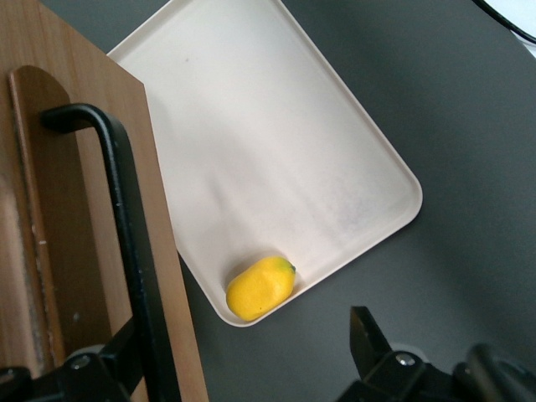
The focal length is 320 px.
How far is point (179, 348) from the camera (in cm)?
18.6
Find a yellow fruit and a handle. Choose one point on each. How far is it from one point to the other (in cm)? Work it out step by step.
Yellow fruit: at (265, 285), depth ~ 33.6 cm
Handle: at (65, 119), depth ~ 13.8 cm
Gap in the image plane ~ 14.7 cm
Depth gap = 33.6 - 13.8 = 19.8 cm
Total distance = sqrt(gap in the image plane**2 + depth gap**2) = sqrt(14.7**2 + 19.8**2) = 24.7 cm
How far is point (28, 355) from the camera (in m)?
0.114
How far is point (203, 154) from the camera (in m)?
0.397
